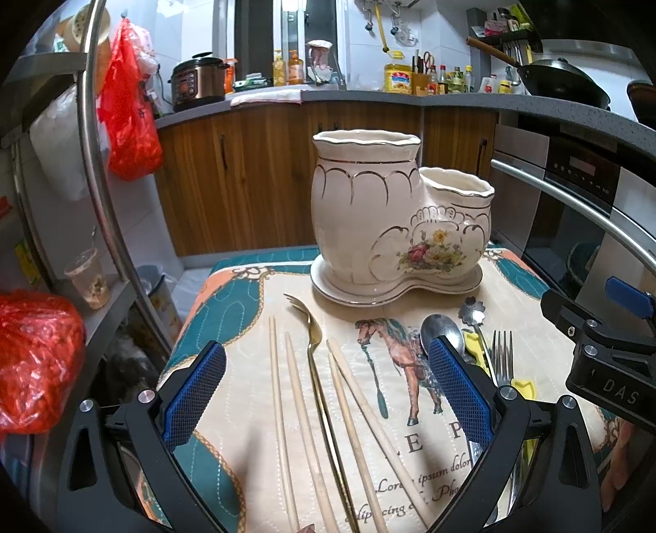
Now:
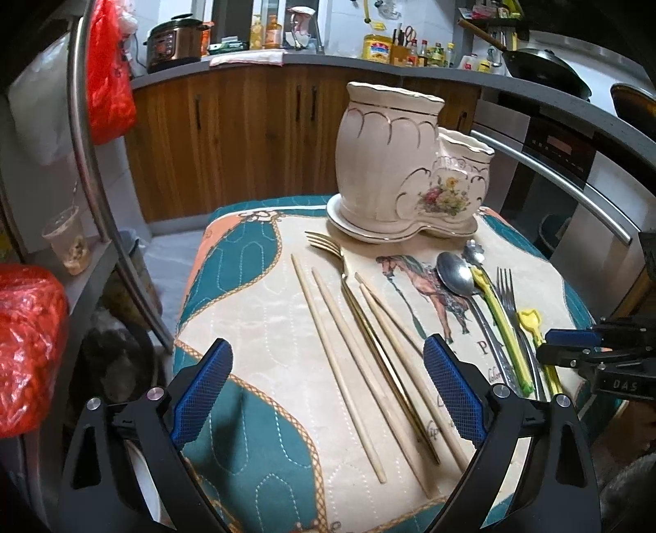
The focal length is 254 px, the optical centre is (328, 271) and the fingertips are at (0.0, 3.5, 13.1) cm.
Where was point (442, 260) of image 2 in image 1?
[426, 326]
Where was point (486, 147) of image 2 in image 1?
[485, 187]
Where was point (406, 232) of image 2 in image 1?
[392, 293]
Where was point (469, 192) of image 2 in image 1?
[462, 244]
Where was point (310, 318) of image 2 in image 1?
[270, 386]
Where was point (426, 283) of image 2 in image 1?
[404, 352]
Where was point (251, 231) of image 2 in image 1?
[238, 289]
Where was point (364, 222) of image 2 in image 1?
[344, 284]
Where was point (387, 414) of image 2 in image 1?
[319, 490]
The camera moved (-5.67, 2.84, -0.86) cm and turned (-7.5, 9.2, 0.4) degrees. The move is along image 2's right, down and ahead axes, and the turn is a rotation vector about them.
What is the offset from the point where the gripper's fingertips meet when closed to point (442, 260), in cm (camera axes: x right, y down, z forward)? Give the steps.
In image 1: (426, 326)
Lens distortion: small
Corrected for the turn = (426, 326) rotated by (7.5, -9.2, -0.4) degrees = (380, 290)
Disparity in x = 380 - 442 = -62 px
Pixels from centre = 380 - 328 = 52 px
Depth = (focal length * move right - pixels from centre * move ahead) / disparity = (254 * (-5.67) - 52 * (-0.86)) / (-62) = (-1440.18 - (-44.72)) / (-62) = -1395.46 / (-62) = 22.5 cm
Right of the camera: about 10.9 cm
Down from the camera: about -1.0 cm
From the fingertips = (right, down, depth) - fingertips = (10.9, -1.0, 22.5) - (0.0, 3.5, 13.1) = (10.9, -4.5, 9.4) cm
Between the fingers? no
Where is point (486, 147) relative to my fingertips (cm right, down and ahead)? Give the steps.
In image 1: (485, 187)
Lens distortion: too large to triangulate
Depth: about 21.4 cm
Right of the camera: about 17.4 cm
Down from the camera: about -13.6 cm
From the fingertips = (right, down, depth) - fingertips = (17.4, -13.6, 21.4) - (0.0, 3.5, 13.1) = (17.4, -17.1, 8.3) cm
Between the fingers? no
